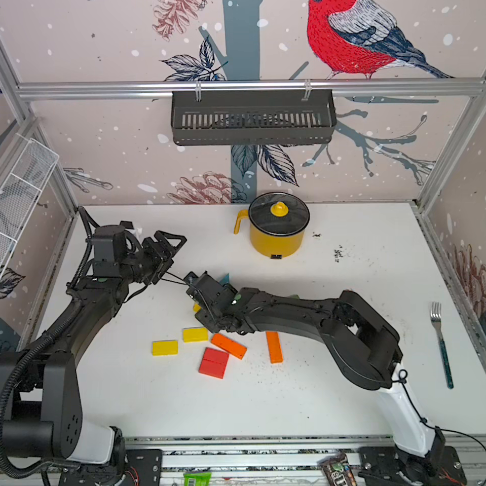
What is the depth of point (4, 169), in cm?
83.9
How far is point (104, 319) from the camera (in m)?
0.61
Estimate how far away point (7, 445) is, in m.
0.43
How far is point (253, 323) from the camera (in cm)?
67.7
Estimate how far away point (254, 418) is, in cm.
81.7
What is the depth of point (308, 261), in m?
1.08
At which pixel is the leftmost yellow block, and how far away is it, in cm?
(165, 347), 92.0 cm
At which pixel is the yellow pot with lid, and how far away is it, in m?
(277, 223), 1.044 m
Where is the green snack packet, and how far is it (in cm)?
(196, 485), 71.6 cm
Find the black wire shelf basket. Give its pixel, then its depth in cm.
(227, 117), 107.5 cm
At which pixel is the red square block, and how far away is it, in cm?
(214, 362), 90.7 cm
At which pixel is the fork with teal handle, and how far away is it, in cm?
(436, 307), 96.2 cm
